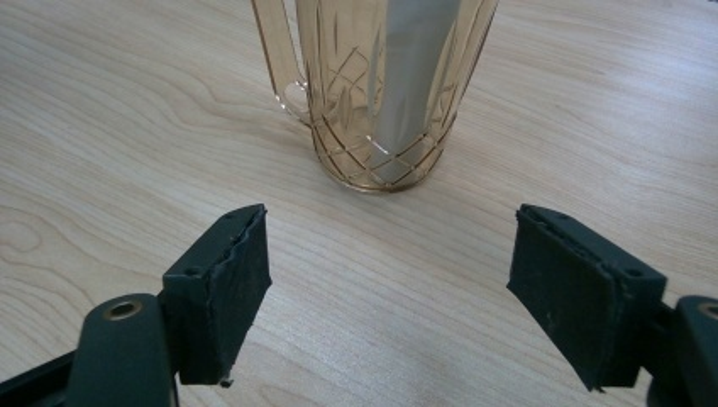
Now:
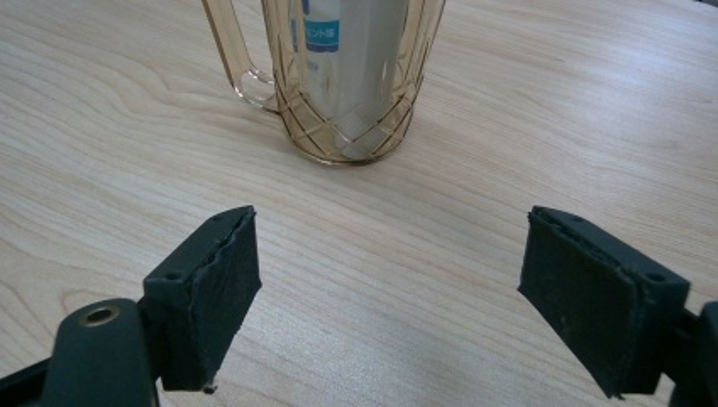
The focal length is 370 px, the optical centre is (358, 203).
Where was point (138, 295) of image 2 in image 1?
hidden
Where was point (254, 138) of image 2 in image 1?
[299, 150]
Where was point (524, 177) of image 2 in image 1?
[564, 194]
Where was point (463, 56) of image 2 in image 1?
[501, 69]
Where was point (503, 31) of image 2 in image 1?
[542, 42]
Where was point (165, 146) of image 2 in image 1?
[214, 157]
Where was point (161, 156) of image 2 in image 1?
[212, 167]
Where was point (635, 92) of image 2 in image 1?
[681, 107]
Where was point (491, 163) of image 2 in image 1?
[532, 179]
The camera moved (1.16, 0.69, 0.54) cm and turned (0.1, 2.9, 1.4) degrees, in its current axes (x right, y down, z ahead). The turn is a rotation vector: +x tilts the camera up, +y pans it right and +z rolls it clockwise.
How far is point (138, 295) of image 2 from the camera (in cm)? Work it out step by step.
Same point in image 1: hidden, so can't triangulate
Estimated depth: about 14.1 cm
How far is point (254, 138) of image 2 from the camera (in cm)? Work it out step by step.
Same point in image 1: (299, 150)
Lens distortion: small
With the camera's turn undone = (299, 150) rotated by (-0.1, -2.9, -1.4) degrees = (278, 152)
Shift in x = 278 - 254 = 24 px
Pixels from centre = 278 - 358 = -80 px
Depth = (focal length * move right - pixels from centre * move ahead) / shift = (370 * 1.16 - (-80) * 0.54) / 24 = (429.2 - (-43.2)) / 24 = 472.4 / 24 = 19.7 cm
